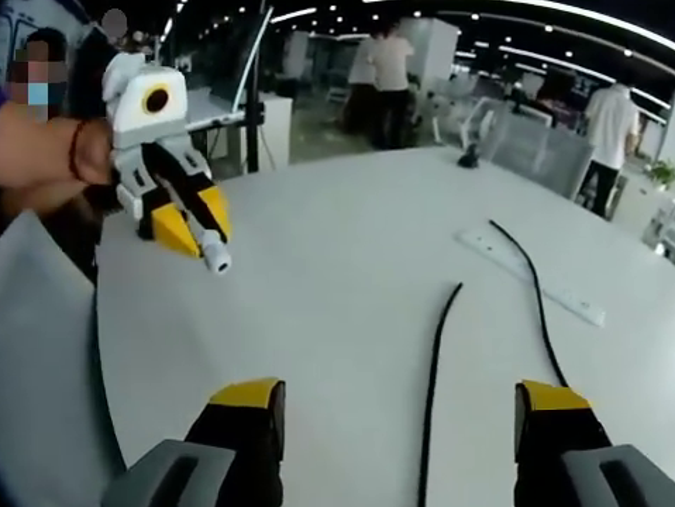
(1) Distance of pixel (x=388, y=140) from the lens?
Solution: 372.1 centimetres.
(2) If you measured from the camera, would pixel (x=416, y=323) or pixel (x=434, y=161) be closer?
Solution: Pixel (x=416, y=323).
(3) Work out how far pixel (x=292, y=390) is from the camera's viewpoint.
Solution: 26.4 centimetres.
(4) How do pixel (x=353, y=159) and pixel (x=362, y=210) compare, which is closer to the camera?
Solution: Pixel (x=362, y=210).
(5) From the viewpoint of this shot, is pixel (x=419, y=359) under 23 centimetres away? Answer yes or no.
Solution: No.
(6) How far from pixel (x=388, y=140) is pixel (x=362, y=210)?
Solution: 350.9 centimetres.
(7) How far is pixel (x=434, y=161) away from pixel (x=292, y=390)?
Solution: 84.5 centimetres.
